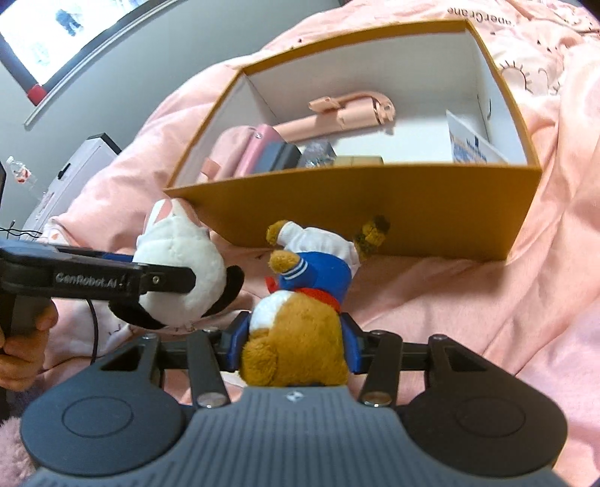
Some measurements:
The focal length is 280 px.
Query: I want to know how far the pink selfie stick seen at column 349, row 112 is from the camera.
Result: 30.3 centimeters
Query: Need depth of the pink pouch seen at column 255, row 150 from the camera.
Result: 27.0 centimeters
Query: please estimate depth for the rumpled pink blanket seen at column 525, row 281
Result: 15.4 centimeters
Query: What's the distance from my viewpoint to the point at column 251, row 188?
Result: 20.1 centimeters
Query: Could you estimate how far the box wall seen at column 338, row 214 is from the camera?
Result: 19.9 centimeters
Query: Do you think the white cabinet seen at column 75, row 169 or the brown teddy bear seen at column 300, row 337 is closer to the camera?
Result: the brown teddy bear
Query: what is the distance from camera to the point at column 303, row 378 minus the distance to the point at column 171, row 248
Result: -8.9 centimeters
